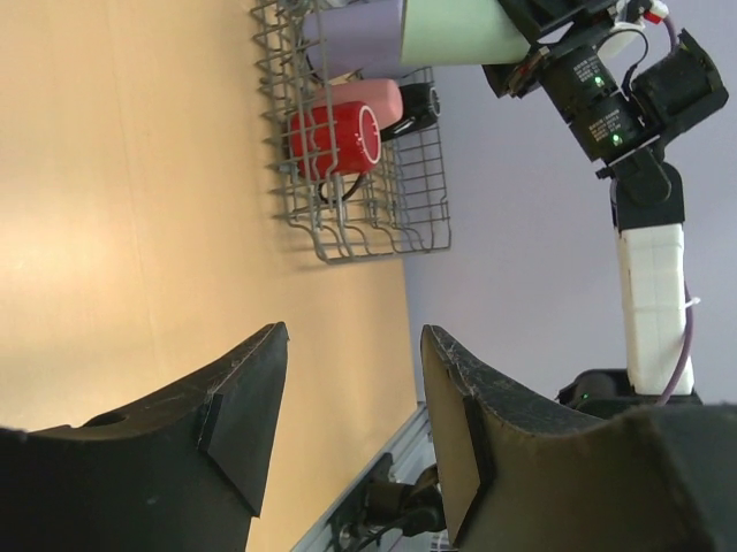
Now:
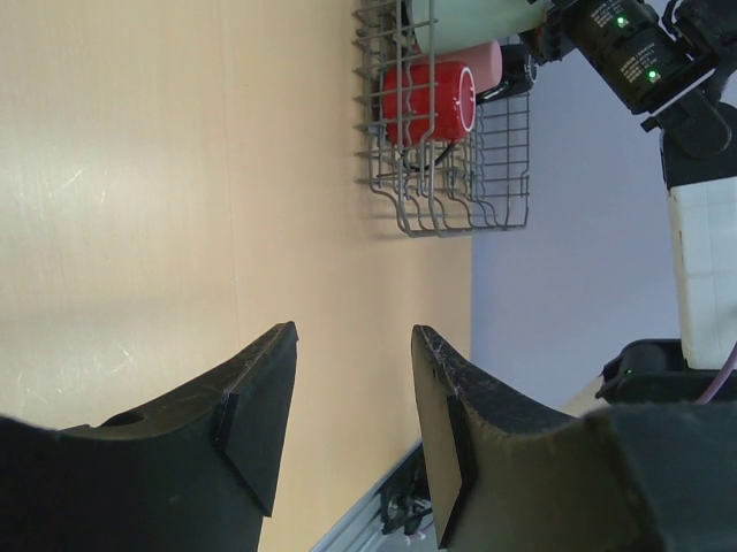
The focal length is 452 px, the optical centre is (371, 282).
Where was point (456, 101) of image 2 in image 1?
[358, 137]
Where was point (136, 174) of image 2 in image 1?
[33, 222]
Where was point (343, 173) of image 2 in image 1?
[258, 210]
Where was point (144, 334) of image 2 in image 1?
[51, 378]
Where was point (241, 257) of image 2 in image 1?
[154, 296]
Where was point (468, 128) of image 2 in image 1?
[373, 160]
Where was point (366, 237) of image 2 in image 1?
[288, 269]
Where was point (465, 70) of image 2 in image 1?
[365, 109]
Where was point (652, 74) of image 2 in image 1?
moved
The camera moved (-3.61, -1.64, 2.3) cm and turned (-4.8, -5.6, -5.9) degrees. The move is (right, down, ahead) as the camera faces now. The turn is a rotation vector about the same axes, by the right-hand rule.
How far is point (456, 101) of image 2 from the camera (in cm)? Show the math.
In image 1: (358, 137)
Lens distortion: small
With the camera's turn undone = (358, 137) rotated by (4.8, 5.6, 5.9) degrees = (420, 95)
Disparity in x = 420 - 456 = -36 px
Pixels from centre = 420 - 371 = 49 px
Depth = (focal length * move right - pixels from centre * move ahead) / disparity = (452 * (-3.61) - 49 * 2.3) / (-36) = (-1631.72 - 112.7) / (-36) = -1744.42 / (-36) = 48.5 cm
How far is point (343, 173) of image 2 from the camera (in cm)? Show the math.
In image 1: (258, 210)
Lens distortion: small
With the camera's turn undone = (258, 210) rotated by (4.8, 5.6, 5.9) degrees = (312, 163)
Disparity in x = 312 - 343 = -31 px
Pixels from centre = 312 - 371 = -59 px
Depth = (focal length * move right - pixels from centre * move ahead) / disparity = (452 * (-3.61) - (-59) * 2.3) / (-31) = (-1631.72 - (-135.7)) / (-31) = -1496.02 / (-31) = 48.3 cm
